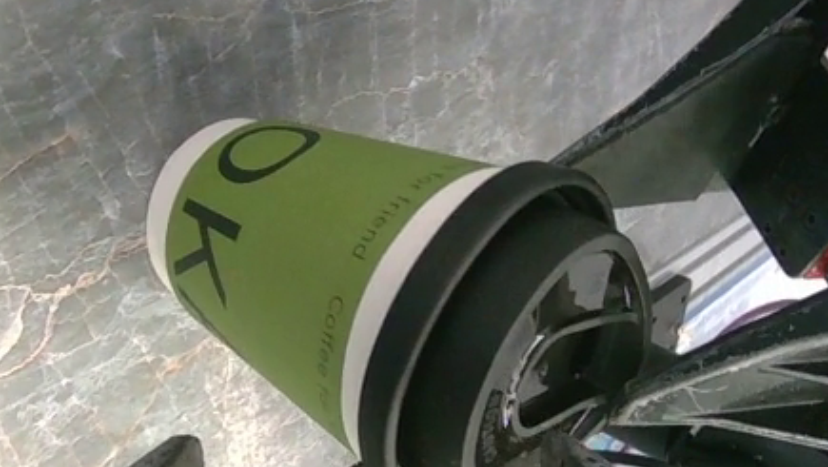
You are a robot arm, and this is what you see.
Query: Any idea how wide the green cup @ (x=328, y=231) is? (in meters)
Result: about 0.069m
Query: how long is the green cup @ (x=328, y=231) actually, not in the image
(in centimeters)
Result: about 11.7cm
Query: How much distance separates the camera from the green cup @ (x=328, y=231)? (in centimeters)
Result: about 18.2cm
